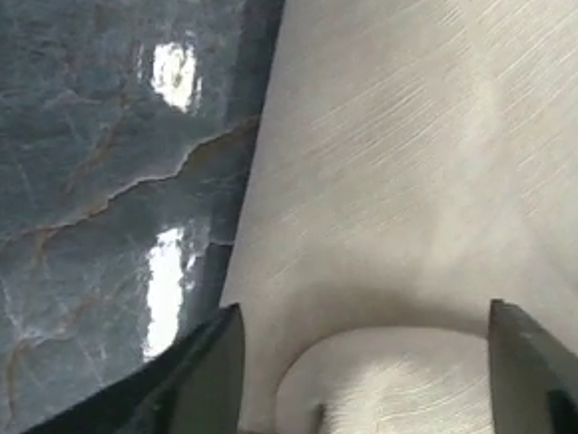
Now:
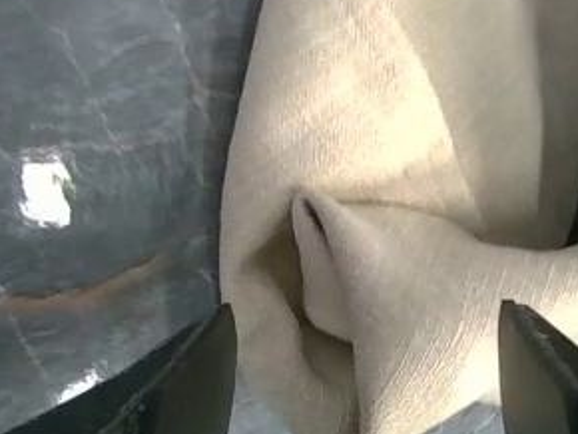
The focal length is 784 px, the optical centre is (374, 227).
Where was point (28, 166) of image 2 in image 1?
out of view
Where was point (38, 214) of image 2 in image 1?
out of view
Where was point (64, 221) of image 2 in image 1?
out of view
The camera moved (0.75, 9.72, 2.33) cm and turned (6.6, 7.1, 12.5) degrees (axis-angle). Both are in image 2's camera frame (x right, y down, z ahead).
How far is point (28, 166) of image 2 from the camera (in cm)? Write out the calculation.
Same point in image 1: out of view, so can't triangulate
Depth ≈ 14.8 cm
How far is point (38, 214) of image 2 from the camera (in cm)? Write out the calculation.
Same point in image 1: out of view, so can't triangulate
Depth ≈ 15.0 cm
